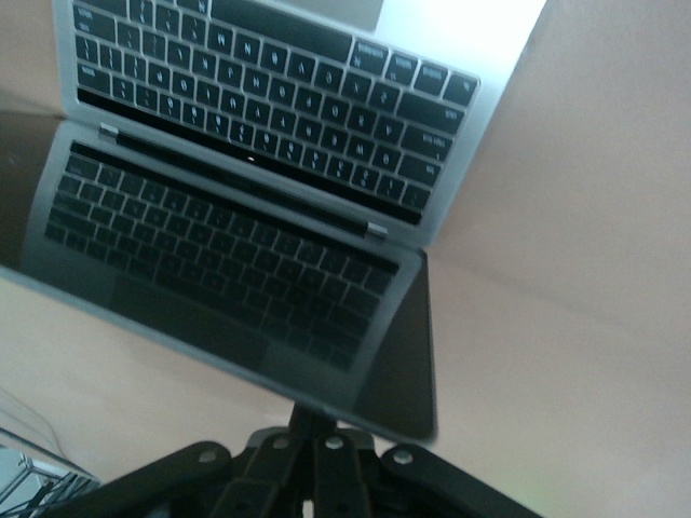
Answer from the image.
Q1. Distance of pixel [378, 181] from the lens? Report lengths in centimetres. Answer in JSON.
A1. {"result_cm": 29.0}

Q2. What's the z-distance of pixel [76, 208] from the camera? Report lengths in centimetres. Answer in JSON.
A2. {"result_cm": 23.5}

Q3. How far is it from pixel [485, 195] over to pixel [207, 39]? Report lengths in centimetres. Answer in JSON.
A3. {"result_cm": 21.0}

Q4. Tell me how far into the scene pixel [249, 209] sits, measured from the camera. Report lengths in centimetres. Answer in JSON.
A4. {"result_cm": 29.2}

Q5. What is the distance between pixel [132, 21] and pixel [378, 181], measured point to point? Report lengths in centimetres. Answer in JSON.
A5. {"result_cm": 19.4}

